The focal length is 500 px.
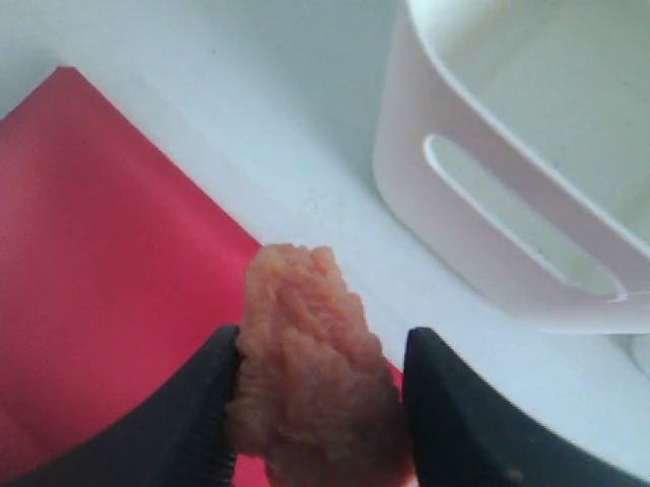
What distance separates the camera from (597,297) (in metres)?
0.17

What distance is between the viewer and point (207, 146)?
0.28 meters

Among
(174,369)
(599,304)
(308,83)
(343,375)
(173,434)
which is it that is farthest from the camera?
(308,83)

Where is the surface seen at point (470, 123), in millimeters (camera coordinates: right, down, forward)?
(43, -29, 145)

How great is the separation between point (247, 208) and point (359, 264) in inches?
2.68

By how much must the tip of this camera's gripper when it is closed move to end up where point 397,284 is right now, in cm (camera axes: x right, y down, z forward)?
(3.8, -0.1, 14.8)

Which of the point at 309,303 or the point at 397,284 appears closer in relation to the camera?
the point at 309,303

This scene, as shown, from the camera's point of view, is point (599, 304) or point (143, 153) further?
point (143, 153)

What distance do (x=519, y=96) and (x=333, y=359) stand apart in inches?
9.79

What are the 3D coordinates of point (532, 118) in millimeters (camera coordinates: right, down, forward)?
(121, -62, 292)

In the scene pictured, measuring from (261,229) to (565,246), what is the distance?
163 mm

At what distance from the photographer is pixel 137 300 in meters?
0.25

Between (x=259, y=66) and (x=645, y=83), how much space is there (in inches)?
9.02

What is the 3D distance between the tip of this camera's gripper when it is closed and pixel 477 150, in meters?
0.08

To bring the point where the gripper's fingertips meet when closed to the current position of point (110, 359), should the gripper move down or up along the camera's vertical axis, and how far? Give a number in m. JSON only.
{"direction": "down", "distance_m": 0.032}

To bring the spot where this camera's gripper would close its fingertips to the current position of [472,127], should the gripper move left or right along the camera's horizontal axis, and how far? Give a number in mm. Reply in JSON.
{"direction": "right", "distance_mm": 42}

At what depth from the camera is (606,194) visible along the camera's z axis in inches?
11.05

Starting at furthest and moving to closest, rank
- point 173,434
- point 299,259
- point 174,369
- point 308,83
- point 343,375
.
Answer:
1. point 308,83
2. point 174,369
3. point 299,259
4. point 343,375
5. point 173,434

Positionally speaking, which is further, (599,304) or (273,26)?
(273,26)

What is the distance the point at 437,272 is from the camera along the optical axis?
10.65 inches

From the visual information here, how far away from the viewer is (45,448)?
23.6 cm

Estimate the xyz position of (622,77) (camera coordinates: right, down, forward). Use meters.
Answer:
(0.178, -0.087, 0.301)

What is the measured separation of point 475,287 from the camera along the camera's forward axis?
265 mm

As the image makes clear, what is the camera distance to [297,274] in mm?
113

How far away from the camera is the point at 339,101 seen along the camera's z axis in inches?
11.55

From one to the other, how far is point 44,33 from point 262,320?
0.28m
